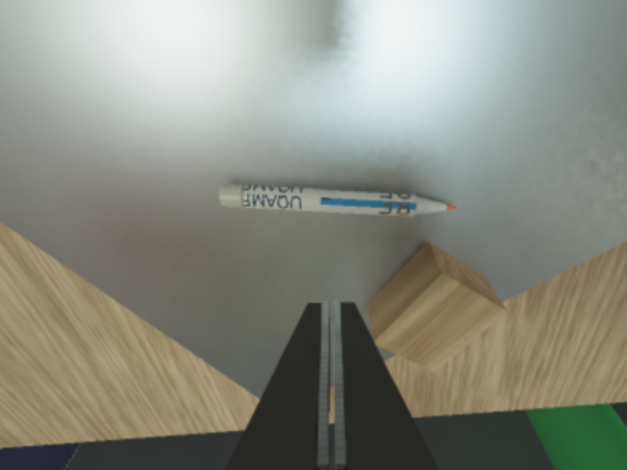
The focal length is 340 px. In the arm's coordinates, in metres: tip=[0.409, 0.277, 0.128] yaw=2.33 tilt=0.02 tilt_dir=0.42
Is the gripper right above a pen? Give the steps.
Pen: pixel (327, 201)
Going straight down, the gripper lands at: (332, 208)
Gap right in the image ≈ -0.002 m
Gap up in the image ≈ 0.003 m
Image right, in the arm's axes = (cos(yaw), sin(yaw)) = (cos(2.33), sin(2.33)) = (-0.688, 0.725)
Image up, in the arm's axes = (-sin(yaw), cos(yaw)) = (-0.725, -0.688)
Move = gap right × image right + gap up × image up = -0.002 × (-0.688, 0.725) + 0.003 × (-0.725, -0.688) = (-0.001, -0.004) m
Target = tip + move = (0.409, 0.277) + (-0.001, -0.004) = (0.408, 0.273) m
Distance to move = √((-0.001)² + (-0.004)²) = 0.004 m
Lined up (within 0.02 m)? 0.004 < 0.02, so yes
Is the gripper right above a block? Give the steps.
Block: pixel (433, 309)
Going straight down, the gripper lands at: (332, 208)
Gap right in the image ≈ 0.041 m
Gap up in the image ≈ -0.040 m
Image right, in the arm's axes = (cos(yaw), sin(yaw)) = (cos(2.33), sin(2.33)) = (-0.688, 0.725)
Image up, in the arm's axes = (-sin(yaw), cos(yaw)) = (-0.725, -0.688)
Move = gap right × image right + gap up × image up = 0.041 × (-0.688, 0.725) + (-0.040) × (-0.725, -0.688) = (0.001, 0.057) m
Target = tip + move = (0.409, 0.277) + (0.001, 0.057) = (0.410, 0.334) m
Distance to move = √(0.001² + 0.057²) = 0.057 m
Lined up (within 0.02 m)? 0.057 ≥ 0.02, so no
